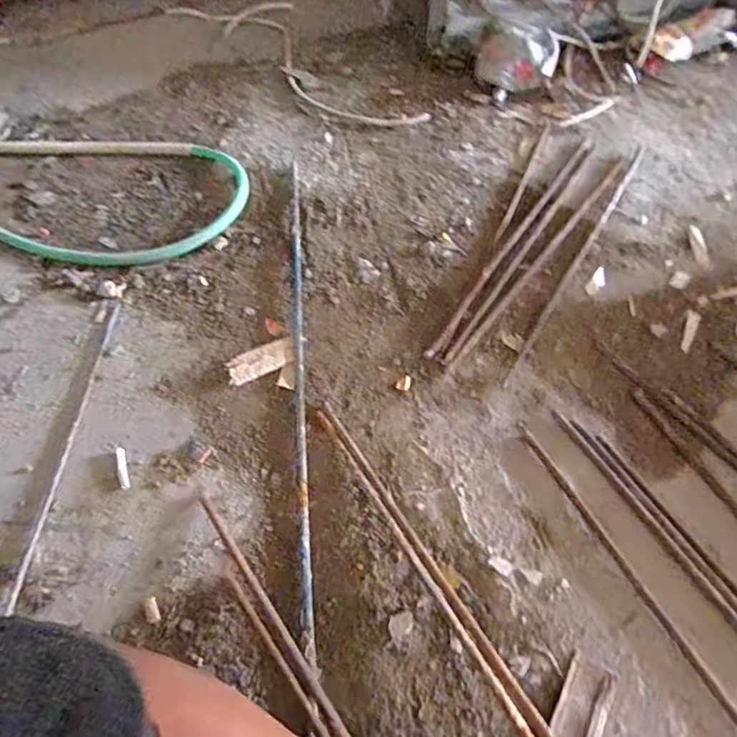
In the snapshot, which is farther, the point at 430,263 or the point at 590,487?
the point at 430,263

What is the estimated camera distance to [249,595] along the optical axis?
1.755ft

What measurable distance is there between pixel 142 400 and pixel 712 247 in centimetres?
84.3

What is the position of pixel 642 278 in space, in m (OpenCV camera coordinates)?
(0.398, -0.131, 0.772)

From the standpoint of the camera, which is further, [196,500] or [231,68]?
[231,68]

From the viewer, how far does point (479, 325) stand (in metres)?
0.723

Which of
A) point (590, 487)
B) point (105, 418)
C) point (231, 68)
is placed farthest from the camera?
point (231, 68)

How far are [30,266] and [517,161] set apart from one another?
0.801 metres

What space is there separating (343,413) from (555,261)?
401 mm

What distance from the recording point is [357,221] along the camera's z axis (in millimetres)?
851

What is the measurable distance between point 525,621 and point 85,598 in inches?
17.67

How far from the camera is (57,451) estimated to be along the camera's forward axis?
2.096 feet

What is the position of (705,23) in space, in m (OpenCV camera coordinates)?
(0.668, -0.683, 1.053)

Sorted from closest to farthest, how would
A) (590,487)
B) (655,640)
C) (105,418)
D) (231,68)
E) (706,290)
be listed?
(655,640) → (590,487) → (105,418) → (706,290) → (231,68)

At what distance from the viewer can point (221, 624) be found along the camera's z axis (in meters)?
0.533

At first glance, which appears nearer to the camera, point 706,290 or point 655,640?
point 655,640

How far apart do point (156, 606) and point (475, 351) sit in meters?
0.475

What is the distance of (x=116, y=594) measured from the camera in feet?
1.804

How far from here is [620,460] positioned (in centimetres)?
61.2

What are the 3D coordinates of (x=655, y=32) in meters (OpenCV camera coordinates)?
(0.549, -0.641, 1.014)

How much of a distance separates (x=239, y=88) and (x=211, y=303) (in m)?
0.563

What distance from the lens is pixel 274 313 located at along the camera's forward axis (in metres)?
0.750

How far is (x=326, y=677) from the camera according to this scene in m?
0.507
